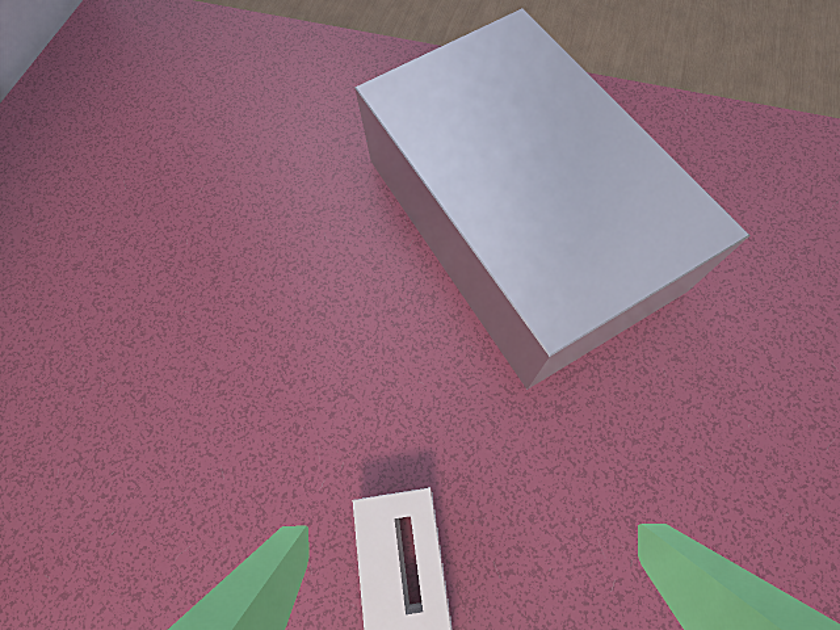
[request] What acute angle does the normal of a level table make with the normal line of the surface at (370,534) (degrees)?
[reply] 0
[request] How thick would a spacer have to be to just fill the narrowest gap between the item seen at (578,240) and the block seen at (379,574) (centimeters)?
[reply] 9
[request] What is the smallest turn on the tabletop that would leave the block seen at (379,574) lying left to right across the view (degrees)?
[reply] 82
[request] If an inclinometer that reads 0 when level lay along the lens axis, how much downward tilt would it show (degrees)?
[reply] 68
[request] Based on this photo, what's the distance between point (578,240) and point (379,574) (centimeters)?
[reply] 22
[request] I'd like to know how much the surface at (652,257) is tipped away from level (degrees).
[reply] 0
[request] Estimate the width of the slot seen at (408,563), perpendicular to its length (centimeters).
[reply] 1
